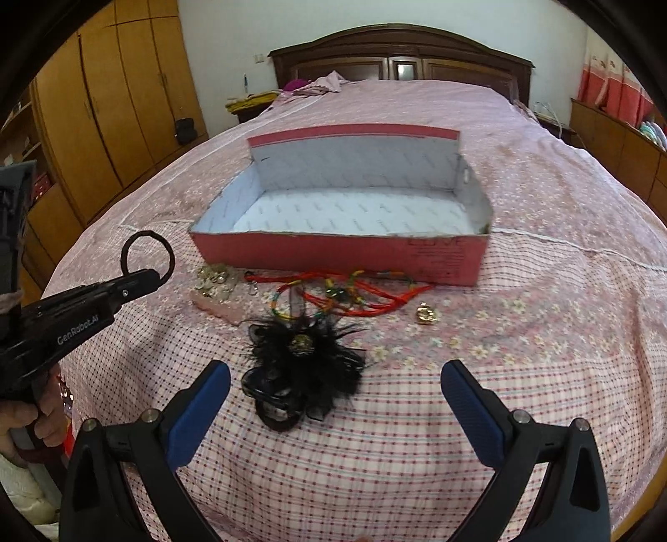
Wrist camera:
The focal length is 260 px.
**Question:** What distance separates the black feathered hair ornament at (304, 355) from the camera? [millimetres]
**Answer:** ~139 mm

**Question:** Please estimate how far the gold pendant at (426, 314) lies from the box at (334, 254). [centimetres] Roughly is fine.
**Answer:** ~8 cm

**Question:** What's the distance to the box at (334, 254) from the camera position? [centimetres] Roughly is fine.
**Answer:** ~20 cm

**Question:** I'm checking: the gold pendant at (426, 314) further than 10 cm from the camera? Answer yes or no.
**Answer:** yes

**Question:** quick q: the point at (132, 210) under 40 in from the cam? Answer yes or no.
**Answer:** yes

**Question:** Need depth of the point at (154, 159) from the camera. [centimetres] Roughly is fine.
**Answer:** ~151 cm

